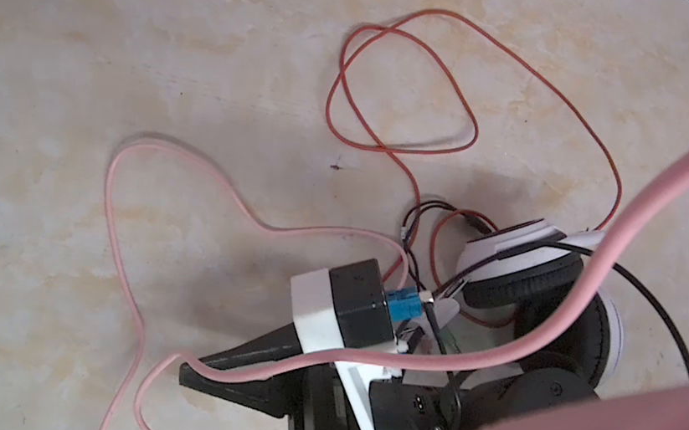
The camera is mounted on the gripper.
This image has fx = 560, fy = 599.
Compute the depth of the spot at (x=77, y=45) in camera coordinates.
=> Approx. 426 millimeters.
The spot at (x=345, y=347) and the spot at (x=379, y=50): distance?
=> Approx. 340 millimeters.
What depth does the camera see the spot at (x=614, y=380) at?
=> Approx. 576 millimeters.
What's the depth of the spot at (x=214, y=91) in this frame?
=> Approx. 464 millimeters.
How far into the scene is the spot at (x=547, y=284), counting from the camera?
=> Approx. 445 millimeters.
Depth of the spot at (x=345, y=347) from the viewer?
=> Approx. 268 millimeters.
